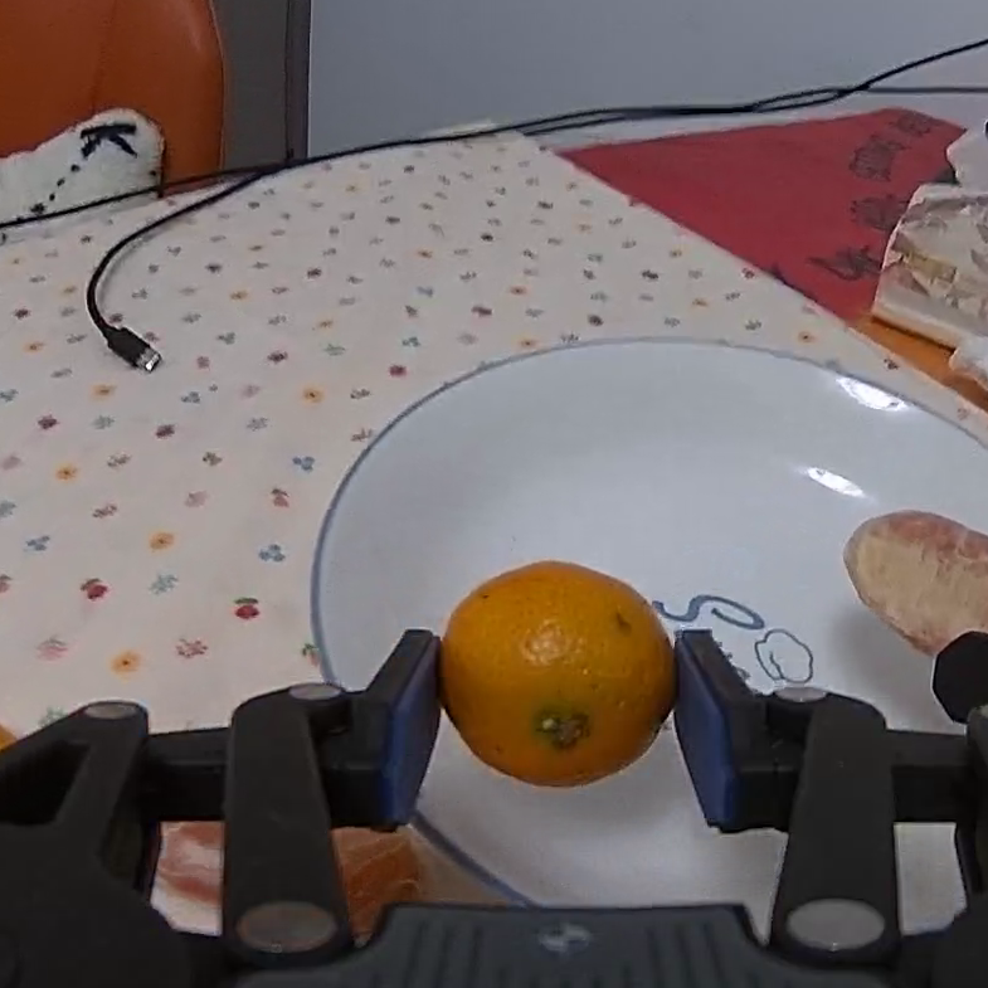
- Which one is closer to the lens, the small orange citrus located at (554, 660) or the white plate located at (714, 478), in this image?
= small orange citrus
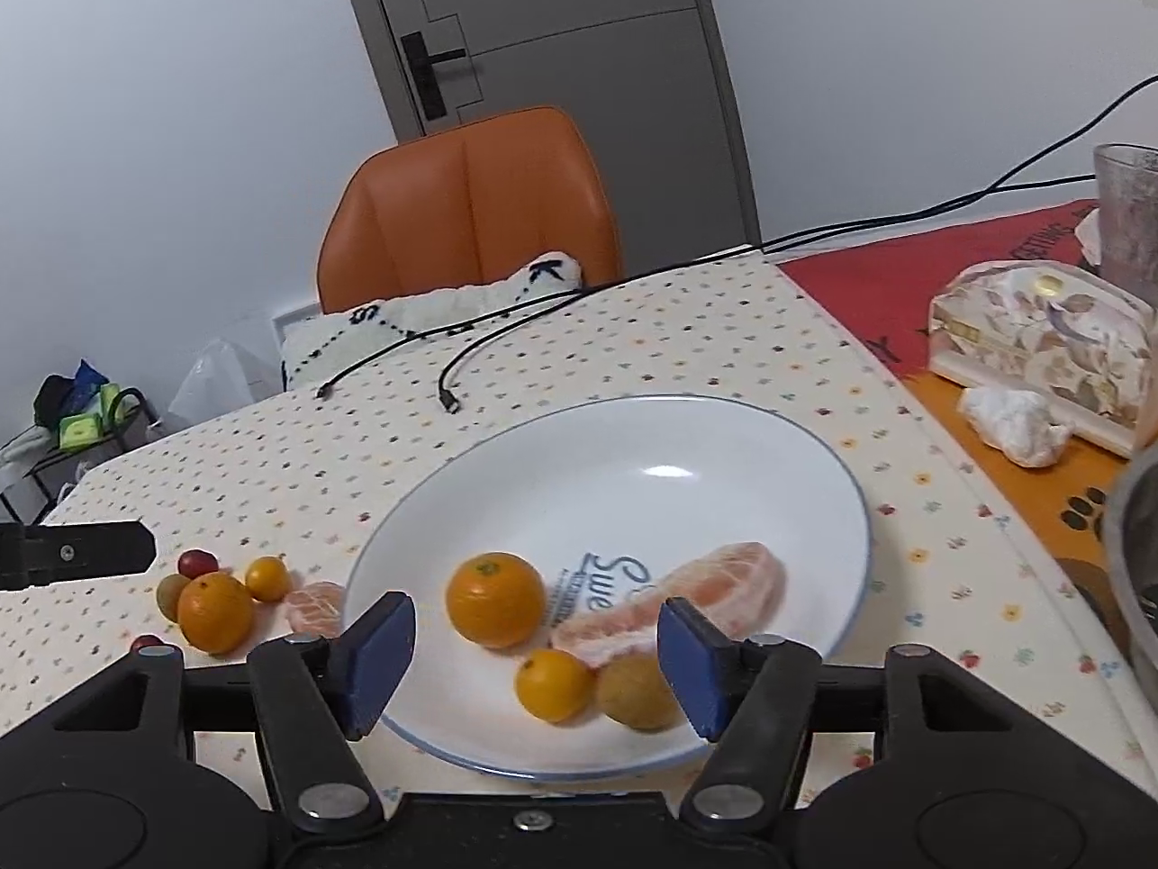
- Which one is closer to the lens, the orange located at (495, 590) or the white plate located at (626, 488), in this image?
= orange
